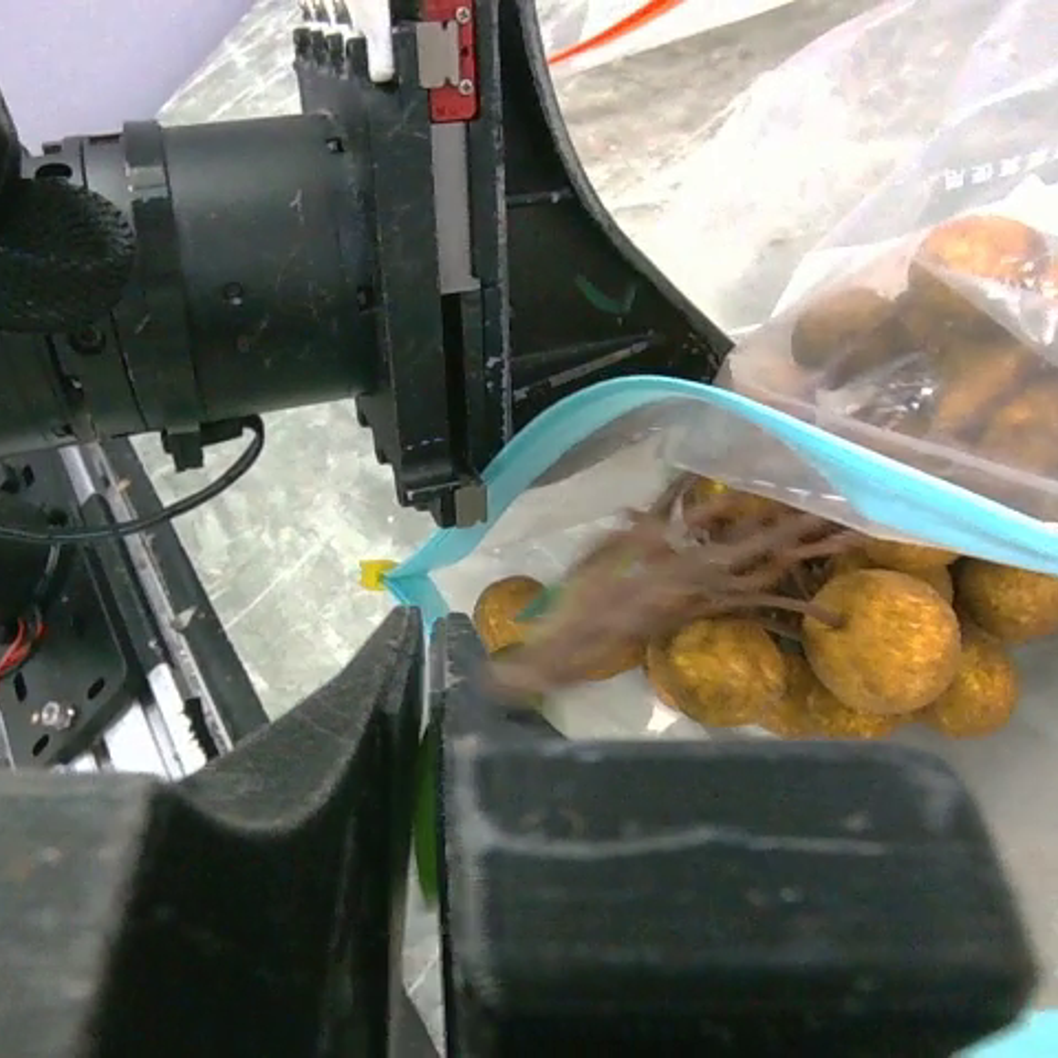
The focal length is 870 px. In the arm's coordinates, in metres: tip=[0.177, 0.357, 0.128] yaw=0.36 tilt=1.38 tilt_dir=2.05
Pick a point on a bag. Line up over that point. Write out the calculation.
Bag: pixel (858, 369)
Spot straight below the gripper: (661, 748)
Offset right in the picture ≈ 0.071 m
Offset up in the picture ≈ 0.056 m
Picture right, in the arm's axes = (cos(yaw), sin(yaw)) = (cos(0.36), sin(0.36)) = (0.936, 0.352)
Picture up, in the arm's axes = (-sin(yaw), cos(yaw)) = (-0.352, 0.936)
Move = offset right × picture right + offset up × picture up = 0.071 × (0.936, 0.352) + 0.056 × (-0.352, 0.936) = (0.047, 0.077) m
New position = tip + move = (0.177, 0.357) + (0.047, 0.077) = (0.224, 0.434) m
Length of the move = √(0.047² + 0.077²) = 0.090 m
Lined up already (within 0.02 m)? 0.090 ≥ 0.02, so no
